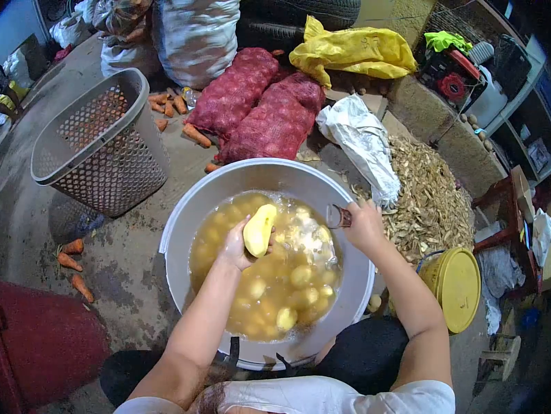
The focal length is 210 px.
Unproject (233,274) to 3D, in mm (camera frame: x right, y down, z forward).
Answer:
(-75, 122, 365)

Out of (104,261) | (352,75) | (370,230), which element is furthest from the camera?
(352,75)

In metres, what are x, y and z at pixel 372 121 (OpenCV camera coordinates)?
(0.449, -0.386, 0.841)

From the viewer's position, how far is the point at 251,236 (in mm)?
383

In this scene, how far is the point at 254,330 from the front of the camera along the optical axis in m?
0.550

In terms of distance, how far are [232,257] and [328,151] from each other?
0.701m

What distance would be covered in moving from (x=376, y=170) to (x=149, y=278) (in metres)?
0.931

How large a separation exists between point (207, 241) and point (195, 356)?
389mm

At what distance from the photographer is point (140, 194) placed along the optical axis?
0.654 meters

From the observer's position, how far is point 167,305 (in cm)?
59.0

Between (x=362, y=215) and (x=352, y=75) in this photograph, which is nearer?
(x=362, y=215)

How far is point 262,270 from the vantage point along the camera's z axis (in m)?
0.603

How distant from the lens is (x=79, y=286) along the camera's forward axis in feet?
1.638

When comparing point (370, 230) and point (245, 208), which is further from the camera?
point (245, 208)

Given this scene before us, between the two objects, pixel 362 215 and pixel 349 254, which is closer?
pixel 362 215

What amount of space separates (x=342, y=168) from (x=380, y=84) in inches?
23.64

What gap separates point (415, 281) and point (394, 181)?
0.530 meters

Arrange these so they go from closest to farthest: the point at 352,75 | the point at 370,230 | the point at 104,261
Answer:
the point at 370,230 → the point at 104,261 → the point at 352,75

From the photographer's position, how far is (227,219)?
662 mm

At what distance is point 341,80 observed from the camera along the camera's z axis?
0.937 metres

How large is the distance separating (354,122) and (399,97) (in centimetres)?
43.2

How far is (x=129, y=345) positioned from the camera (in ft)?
1.660

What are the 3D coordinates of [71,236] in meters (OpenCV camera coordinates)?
(-0.879, 0.124, 0.591)
